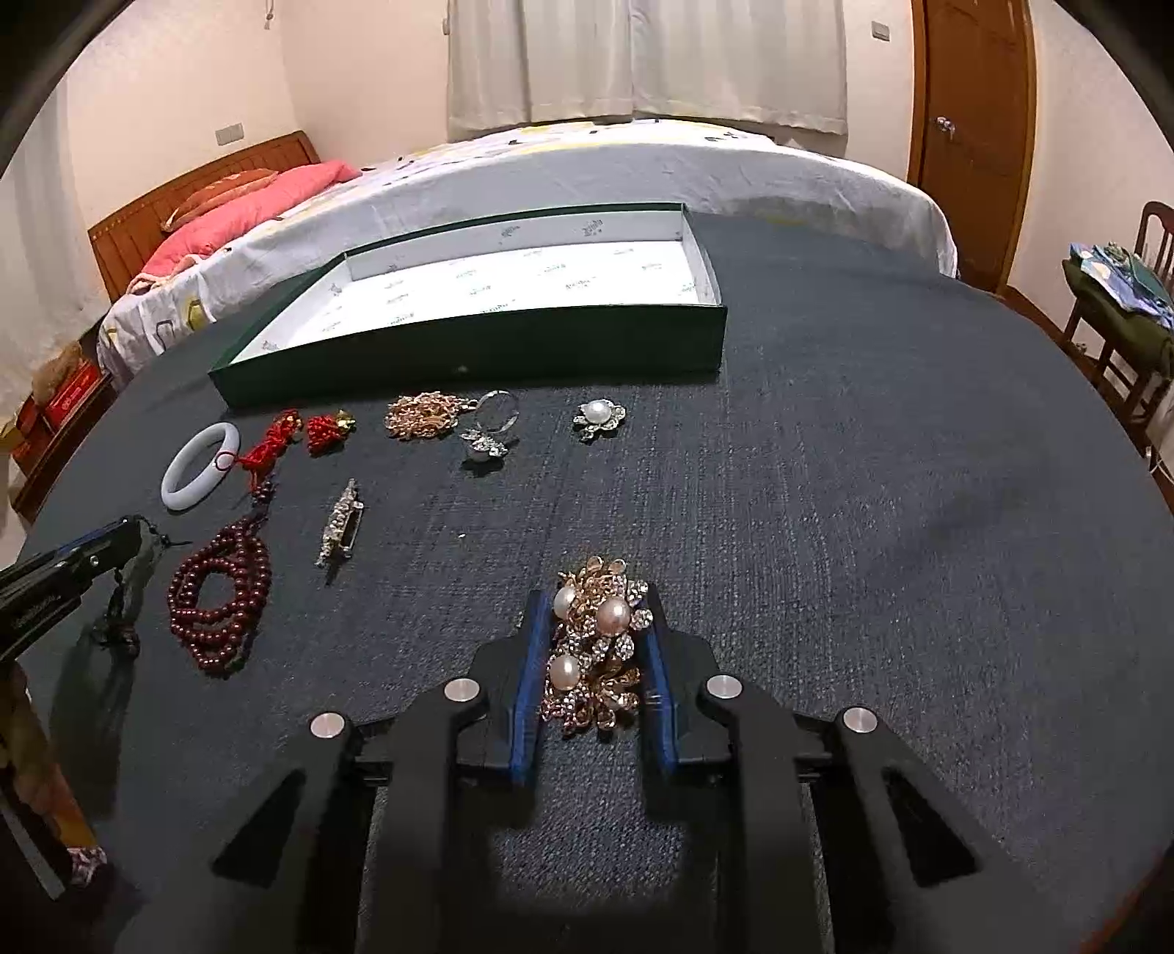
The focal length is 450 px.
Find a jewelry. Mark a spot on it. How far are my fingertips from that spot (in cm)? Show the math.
Where the fingertips would meet: at (597, 616), depth: about 12.9 cm
Jewelry: at (596, 415), depth: about 18.1 cm
Forward = object depth - fingertip depth = 18.1 - 12.9 = 5.2 cm
Right of the fingertips: about 0.0 cm
Down from the fingertips: about -6.8 cm
Straight-line distance = sqrt(forward^2 + right^2 + down^2) = sqrt(5.2^2 + 0.0^2 + (-6.8)^2) = 8.6 cm
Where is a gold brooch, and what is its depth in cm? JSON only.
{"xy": [425, 415], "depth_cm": 19.6}
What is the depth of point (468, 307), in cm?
27.8
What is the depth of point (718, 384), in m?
0.198
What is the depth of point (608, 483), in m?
0.163
